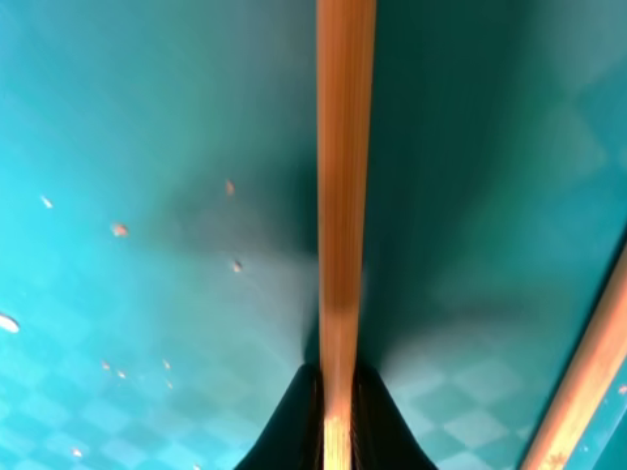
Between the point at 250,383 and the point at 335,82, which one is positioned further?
the point at 250,383

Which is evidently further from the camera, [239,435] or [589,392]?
[239,435]

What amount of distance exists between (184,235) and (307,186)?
0.087 ft

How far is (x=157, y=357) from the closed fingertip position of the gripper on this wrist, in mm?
42

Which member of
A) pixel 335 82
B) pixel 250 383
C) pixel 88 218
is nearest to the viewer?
pixel 335 82

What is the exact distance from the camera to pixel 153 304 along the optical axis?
9.2cm

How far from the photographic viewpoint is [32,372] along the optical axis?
0.366 ft

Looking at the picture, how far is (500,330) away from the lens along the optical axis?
0.083 meters

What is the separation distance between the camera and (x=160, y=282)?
8.9 centimetres

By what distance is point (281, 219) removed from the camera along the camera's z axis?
3.01 inches

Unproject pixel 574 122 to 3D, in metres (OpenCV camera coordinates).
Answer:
(0.038, -0.017, 0.060)

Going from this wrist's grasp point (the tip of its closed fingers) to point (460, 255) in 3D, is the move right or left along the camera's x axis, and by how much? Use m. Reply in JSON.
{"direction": "right", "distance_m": 0.021}

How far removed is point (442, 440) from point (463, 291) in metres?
0.049

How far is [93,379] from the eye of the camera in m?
0.110

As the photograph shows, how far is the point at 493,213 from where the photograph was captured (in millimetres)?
69

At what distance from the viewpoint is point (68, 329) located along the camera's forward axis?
101 millimetres

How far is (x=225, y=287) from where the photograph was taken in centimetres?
8.7

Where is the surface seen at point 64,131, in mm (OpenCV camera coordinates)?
(-42, -17, 73)

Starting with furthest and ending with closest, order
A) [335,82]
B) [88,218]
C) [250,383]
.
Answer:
[250,383] > [88,218] > [335,82]

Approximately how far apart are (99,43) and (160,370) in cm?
7.3

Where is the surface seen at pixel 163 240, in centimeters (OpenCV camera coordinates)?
(-2.8, 0.1, 8.2)

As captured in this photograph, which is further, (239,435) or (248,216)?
(239,435)

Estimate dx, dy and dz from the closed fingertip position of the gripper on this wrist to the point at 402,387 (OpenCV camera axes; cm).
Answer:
(1.6, 0.0, 0.1)

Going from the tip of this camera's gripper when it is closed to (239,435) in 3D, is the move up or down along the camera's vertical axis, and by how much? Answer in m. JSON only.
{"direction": "down", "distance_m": 0.019}
